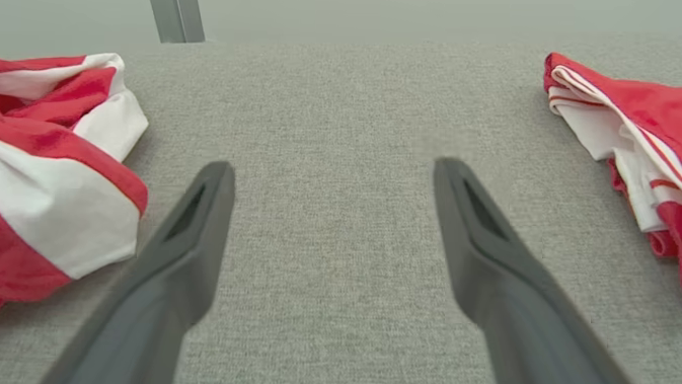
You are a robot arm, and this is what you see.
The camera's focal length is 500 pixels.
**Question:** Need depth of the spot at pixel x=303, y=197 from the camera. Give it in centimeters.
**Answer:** About 26.1 centimeters

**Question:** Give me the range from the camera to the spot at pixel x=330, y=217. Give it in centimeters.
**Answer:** About 25.0 centimeters

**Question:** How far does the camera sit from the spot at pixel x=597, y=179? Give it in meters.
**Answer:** About 0.271 meters

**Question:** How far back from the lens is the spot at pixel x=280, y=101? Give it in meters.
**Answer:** About 0.337 meters

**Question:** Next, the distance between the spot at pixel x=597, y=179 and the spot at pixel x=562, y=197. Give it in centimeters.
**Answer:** About 2.6 centimeters

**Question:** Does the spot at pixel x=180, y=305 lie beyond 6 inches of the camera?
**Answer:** No

